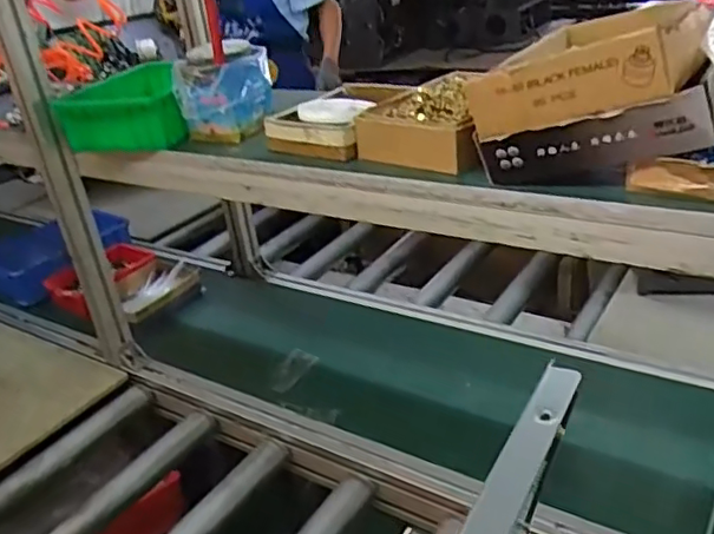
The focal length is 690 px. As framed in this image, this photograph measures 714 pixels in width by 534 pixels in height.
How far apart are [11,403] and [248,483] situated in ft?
1.829

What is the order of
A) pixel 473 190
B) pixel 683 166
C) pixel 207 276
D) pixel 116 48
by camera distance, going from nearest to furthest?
pixel 683 166
pixel 473 190
pixel 207 276
pixel 116 48

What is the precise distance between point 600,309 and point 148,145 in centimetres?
80.4

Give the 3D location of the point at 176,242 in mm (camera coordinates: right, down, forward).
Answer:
(-489, -67, 1857)

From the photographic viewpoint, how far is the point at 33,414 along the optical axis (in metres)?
1.281

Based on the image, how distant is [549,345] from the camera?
3.661ft

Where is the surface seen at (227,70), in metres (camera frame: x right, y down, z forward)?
(-0.170, -0.258, 0.898)

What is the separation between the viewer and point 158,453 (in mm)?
1047

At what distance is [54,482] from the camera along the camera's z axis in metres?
1.079

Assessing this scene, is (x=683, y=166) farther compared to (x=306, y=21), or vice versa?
(x=306, y=21)

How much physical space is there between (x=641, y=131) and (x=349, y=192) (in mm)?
332

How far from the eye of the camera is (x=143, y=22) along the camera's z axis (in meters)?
2.504

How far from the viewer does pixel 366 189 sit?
2.554 feet

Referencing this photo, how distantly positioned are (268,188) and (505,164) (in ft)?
1.114

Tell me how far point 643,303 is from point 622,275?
0.311ft

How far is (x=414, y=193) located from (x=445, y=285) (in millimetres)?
684

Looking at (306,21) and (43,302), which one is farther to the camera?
(306,21)

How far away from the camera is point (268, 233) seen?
1.717 metres

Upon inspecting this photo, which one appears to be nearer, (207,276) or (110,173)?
(110,173)

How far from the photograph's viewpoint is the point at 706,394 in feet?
3.197

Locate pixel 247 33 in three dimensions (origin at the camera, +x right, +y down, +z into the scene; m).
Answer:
(-0.390, -0.831, 2.440)

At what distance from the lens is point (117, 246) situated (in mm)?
1558

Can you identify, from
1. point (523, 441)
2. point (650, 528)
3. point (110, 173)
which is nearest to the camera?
point (523, 441)
